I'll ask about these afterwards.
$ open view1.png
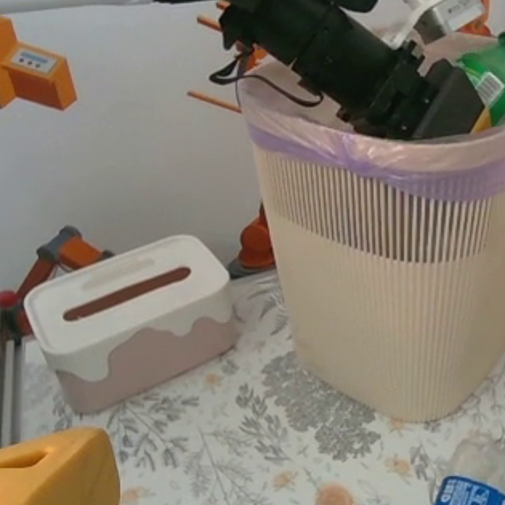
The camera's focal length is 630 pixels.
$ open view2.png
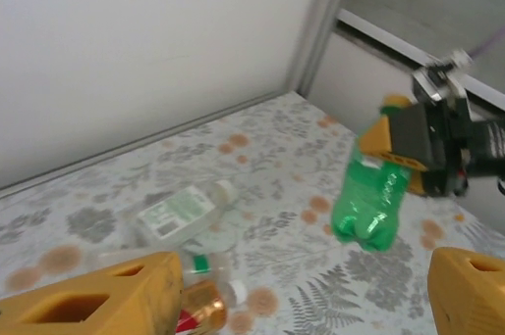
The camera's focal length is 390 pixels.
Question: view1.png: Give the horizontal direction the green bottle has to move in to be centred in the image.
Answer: left

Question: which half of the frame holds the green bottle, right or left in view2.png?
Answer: right

